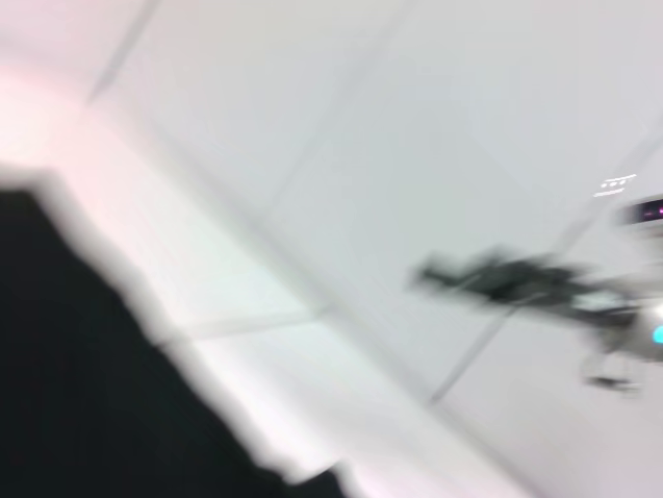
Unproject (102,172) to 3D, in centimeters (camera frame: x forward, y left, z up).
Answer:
(76.4, 27.5, 9.2)

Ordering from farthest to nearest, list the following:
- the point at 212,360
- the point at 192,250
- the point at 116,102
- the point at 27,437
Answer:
the point at 116,102, the point at 192,250, the point at 212,360, the point at 27,437

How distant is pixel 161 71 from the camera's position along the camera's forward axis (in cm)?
104.8

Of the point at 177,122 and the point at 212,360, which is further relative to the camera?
the point at 177,122

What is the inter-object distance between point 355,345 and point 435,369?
0.121 metres

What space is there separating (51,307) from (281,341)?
271 mm

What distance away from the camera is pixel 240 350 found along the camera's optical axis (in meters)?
0.628

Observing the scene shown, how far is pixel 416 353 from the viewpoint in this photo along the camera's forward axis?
2.853ft

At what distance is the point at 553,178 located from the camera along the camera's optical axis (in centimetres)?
80.1

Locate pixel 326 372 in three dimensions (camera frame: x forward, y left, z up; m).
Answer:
(0.707, 0.006, -0.138)

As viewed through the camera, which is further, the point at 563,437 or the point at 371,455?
the point at 563,437

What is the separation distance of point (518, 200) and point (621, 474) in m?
0.353

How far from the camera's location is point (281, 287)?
829mm

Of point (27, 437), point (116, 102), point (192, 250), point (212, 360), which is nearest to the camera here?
point (27, 437)

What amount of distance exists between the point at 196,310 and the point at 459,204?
0.392 metres

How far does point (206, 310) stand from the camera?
65.0cm

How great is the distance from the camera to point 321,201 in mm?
932

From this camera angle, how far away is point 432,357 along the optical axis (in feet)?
2.824

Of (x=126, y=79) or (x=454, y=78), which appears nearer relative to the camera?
(x=454, y=78)

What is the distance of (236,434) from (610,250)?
0.514 meters

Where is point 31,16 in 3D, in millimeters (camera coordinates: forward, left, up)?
(904, 424, 330)

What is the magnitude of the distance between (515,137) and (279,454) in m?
0.513

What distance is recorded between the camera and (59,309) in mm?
493
